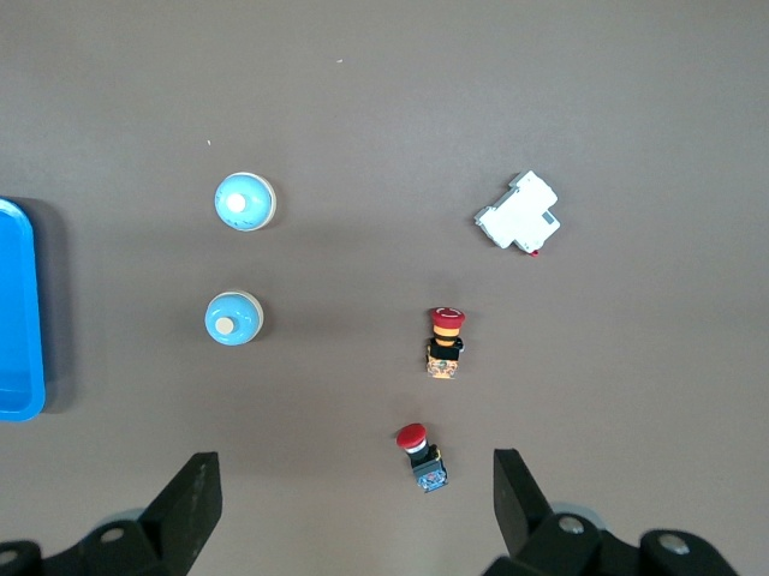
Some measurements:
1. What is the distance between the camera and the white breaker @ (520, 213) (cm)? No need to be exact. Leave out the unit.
49
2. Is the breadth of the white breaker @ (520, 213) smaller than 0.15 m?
Yes.
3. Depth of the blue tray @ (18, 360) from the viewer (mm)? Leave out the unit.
562
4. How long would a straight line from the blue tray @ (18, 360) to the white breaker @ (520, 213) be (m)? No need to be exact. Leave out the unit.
0.62
